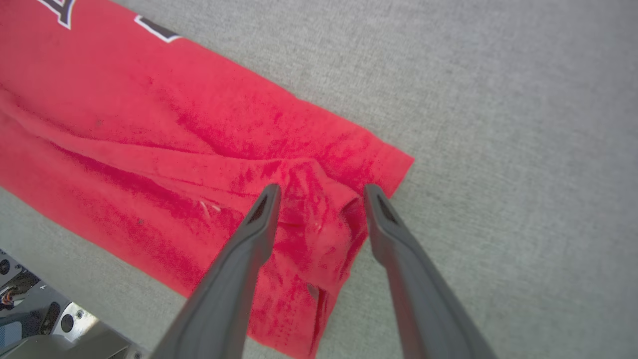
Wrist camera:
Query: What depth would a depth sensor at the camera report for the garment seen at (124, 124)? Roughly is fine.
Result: About 0.14 m.
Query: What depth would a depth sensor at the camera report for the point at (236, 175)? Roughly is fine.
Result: About 0.13 m.
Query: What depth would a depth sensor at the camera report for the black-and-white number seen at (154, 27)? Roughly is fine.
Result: About 0.15 m.
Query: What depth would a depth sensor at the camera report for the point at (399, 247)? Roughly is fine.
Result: About 0.08 m.
